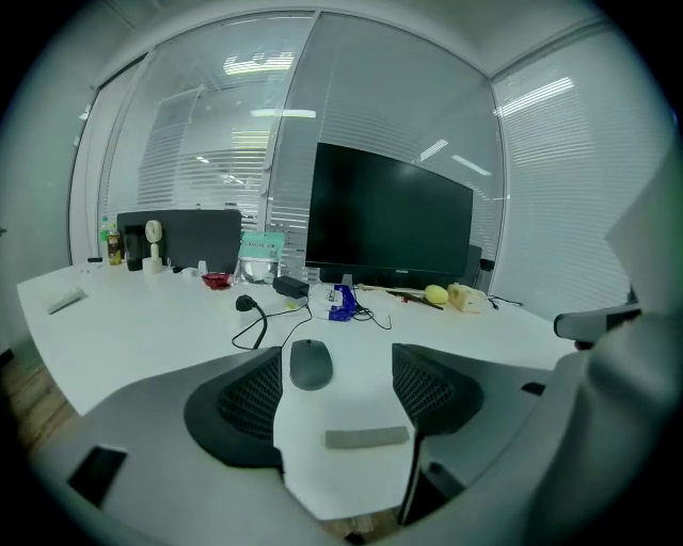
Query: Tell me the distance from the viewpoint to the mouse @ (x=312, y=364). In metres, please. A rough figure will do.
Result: 0.20 meters
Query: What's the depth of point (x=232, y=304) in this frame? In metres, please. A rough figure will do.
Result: 0.36 meters
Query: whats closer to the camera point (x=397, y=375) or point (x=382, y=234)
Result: point (x=397, y=375)
